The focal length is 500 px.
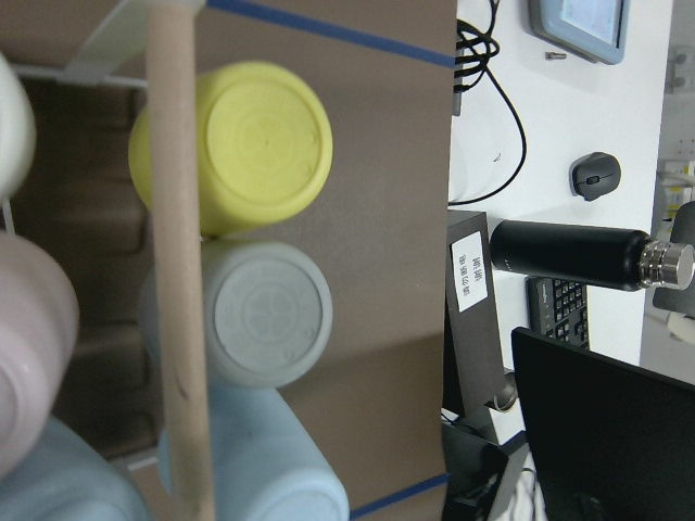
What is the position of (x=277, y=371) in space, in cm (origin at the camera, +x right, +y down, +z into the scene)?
(-2.7, 4.3, 19.1)

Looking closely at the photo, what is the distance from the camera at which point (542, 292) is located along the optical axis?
29.12 inches

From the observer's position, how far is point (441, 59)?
0.443m

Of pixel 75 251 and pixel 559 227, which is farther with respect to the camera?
pixel 559 227

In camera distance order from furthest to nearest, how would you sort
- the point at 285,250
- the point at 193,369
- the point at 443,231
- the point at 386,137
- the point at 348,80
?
the point at 443,231
the point at 386,137
the point at 348,80
the point at 285,250
the point at 193,369

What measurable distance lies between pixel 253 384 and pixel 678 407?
34.8cm

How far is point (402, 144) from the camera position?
0.429 meters

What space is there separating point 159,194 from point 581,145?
782 mm

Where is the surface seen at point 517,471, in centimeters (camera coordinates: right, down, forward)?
(22.9, 28.9, 68.1)

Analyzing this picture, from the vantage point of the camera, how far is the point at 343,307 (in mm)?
412

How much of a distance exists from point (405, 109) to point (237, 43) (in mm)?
155

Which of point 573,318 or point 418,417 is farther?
point 573,318

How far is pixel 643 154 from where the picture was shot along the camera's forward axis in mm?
915

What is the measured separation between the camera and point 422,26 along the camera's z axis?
426 mm

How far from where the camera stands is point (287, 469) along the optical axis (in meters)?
0.208

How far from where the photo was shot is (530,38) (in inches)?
26.69

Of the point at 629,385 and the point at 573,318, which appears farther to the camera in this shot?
the point at 573,318

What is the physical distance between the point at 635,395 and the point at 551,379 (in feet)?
0.279

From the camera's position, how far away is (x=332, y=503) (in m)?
0.217

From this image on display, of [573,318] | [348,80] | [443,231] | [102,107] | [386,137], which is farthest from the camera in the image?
[573,318]

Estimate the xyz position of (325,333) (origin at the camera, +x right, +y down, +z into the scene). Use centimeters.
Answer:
(-1.0, 3.0, 20.3)

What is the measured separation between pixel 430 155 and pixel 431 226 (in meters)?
0.064

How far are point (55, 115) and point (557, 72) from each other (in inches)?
26.57
